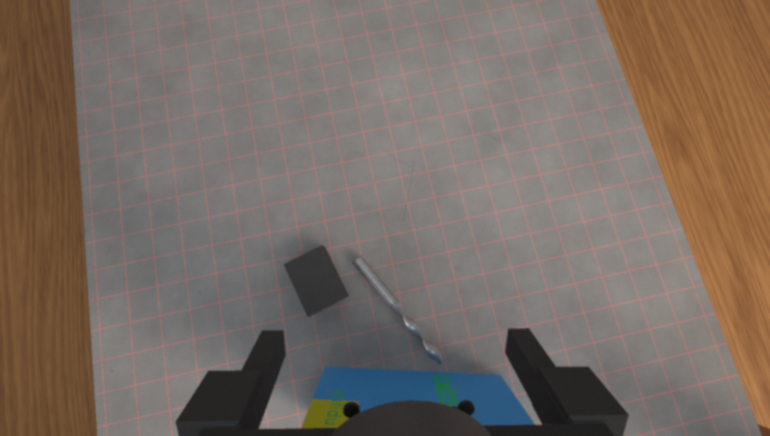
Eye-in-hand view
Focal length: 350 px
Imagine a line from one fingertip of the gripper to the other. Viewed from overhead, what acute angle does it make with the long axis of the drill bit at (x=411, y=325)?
Roughly 50 degrees
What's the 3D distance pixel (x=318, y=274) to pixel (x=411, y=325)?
Roughly 8.9cm
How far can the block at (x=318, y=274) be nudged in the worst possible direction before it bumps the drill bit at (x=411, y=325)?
Roughly 1.6cm
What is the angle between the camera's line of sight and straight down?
Roughly 11 degrees
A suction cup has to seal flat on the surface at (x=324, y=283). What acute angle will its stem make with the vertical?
Roughly 0 degrees
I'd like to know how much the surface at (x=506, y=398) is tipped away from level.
Roughly 78 degrees
